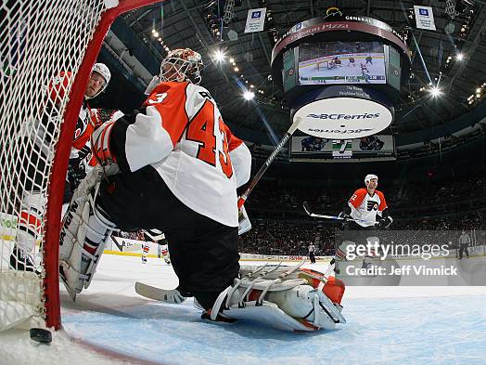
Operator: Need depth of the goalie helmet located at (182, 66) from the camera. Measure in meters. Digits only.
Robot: 3.11
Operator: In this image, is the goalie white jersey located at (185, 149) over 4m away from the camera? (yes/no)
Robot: no
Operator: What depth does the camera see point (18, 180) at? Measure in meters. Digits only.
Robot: 2.44
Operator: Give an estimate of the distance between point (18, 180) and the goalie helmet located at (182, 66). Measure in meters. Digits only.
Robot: 1.13
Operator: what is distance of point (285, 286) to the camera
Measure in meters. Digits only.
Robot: 2.54
